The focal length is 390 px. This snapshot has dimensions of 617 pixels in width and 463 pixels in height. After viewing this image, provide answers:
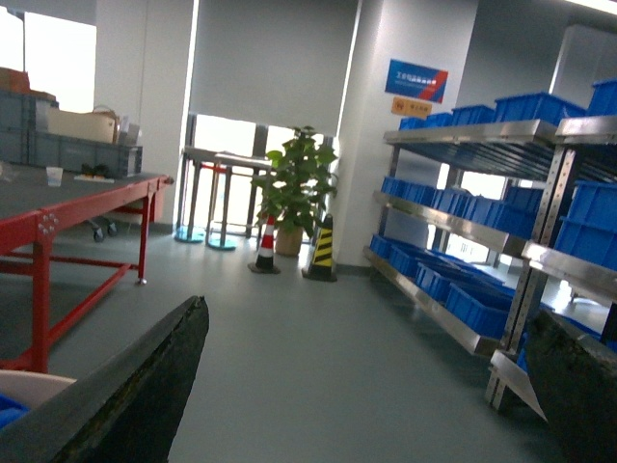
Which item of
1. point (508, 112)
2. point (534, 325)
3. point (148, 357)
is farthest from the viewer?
point (508, 112)

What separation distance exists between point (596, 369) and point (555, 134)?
1.993m

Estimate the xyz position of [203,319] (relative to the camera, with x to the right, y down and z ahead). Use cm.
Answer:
(-2.9, 2.1, 9.9)

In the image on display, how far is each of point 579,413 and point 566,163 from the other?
208.5cm

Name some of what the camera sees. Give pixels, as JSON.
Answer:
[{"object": "potted plant", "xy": [294, 187]}]

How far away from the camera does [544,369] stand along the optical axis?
8.9 cm

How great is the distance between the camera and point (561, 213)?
71.92 inches

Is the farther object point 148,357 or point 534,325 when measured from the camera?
point 534,325

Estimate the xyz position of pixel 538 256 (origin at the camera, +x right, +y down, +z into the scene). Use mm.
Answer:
(985, 75, 1713)

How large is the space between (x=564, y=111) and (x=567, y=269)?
0.873 m

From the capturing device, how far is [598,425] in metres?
0.073

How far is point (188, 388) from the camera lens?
92 mm

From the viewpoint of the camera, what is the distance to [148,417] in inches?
3.01

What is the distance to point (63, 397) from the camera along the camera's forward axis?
67 mm

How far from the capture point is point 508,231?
6.717 feet

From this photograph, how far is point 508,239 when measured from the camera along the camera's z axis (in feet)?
6.293

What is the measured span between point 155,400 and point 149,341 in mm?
12

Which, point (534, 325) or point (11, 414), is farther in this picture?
point (11, 414)
